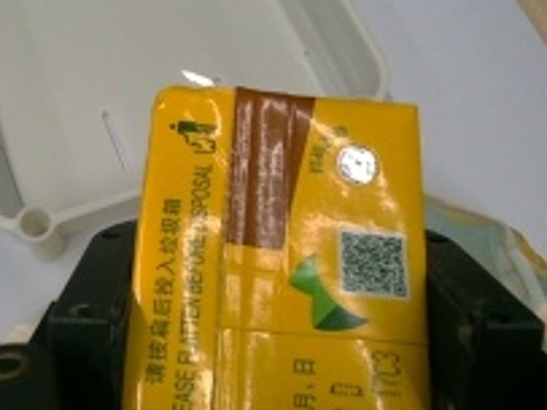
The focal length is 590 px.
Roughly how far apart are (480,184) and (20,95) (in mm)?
247

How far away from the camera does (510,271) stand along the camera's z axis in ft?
0.86

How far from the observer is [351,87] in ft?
1.04

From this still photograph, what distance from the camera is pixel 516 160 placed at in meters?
0.34

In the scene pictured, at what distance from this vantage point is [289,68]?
0.32 m

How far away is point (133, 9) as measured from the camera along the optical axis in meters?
0.32

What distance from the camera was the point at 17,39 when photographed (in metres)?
0.30

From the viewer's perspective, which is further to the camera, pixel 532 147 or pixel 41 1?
pixel 532 147

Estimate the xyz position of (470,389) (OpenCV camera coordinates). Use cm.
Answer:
(2.3, 2.1, 7.0)

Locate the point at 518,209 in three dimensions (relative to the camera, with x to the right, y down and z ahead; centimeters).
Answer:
(13.1, 0.3, 33.1)

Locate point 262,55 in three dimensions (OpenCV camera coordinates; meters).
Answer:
(-0.007, -0.081, 0.321)

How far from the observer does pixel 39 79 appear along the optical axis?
0.957 ft

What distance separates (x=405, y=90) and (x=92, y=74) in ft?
0.56

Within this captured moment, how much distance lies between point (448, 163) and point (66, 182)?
202mm

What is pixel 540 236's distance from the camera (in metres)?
0.33

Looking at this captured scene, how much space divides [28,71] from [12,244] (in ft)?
0.30

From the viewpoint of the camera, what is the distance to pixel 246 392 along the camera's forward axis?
0.229 ft

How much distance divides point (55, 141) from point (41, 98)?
0.03 m

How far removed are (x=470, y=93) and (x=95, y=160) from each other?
0.21 meters
